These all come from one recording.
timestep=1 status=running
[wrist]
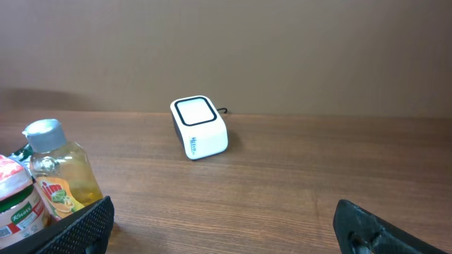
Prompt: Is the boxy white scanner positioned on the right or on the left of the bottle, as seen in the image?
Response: Right

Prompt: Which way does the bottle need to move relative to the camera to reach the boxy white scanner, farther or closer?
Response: Farther

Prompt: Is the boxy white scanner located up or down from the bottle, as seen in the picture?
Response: Up

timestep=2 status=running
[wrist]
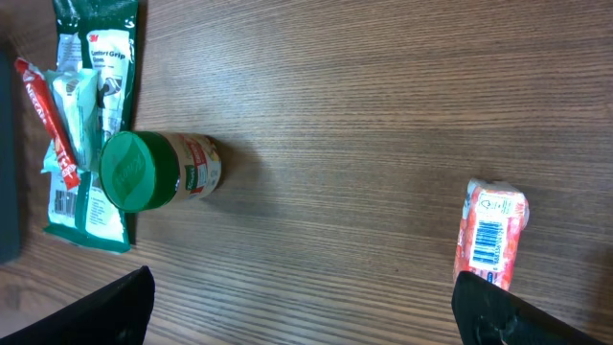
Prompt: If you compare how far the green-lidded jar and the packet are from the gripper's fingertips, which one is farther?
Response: The green-lidded jar

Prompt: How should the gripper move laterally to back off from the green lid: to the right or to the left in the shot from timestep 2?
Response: Right

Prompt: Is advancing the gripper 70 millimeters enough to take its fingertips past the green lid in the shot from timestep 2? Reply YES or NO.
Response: NO

